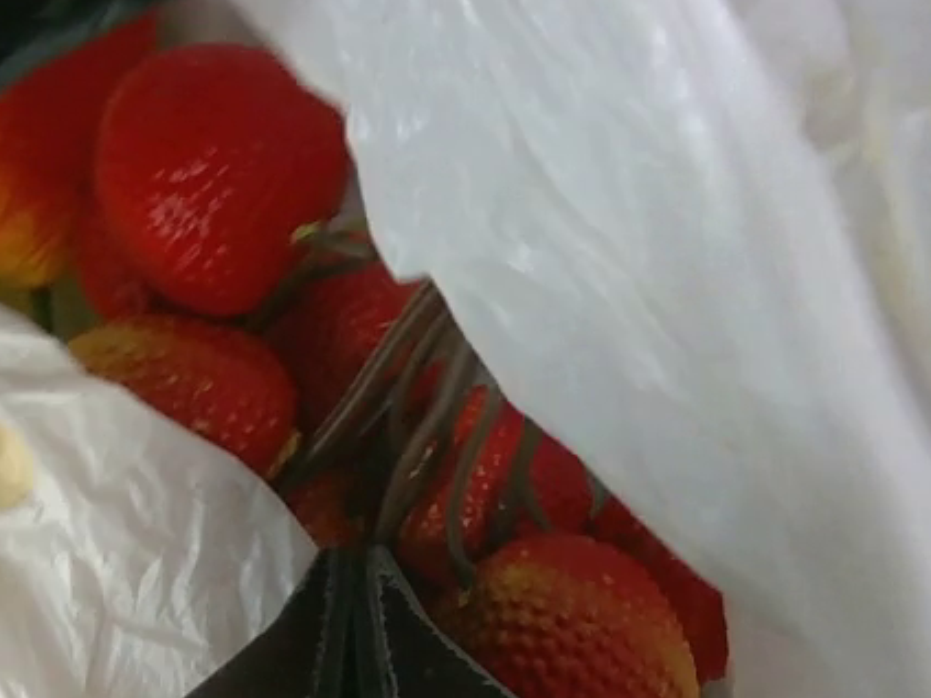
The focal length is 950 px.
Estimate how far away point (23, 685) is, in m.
0.141
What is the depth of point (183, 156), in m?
0.147
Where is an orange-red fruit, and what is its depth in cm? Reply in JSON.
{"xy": [200, 372], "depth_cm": 15.2}
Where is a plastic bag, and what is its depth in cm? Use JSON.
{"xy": [828, 189], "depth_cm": 18.0}
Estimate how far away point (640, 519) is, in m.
0.184
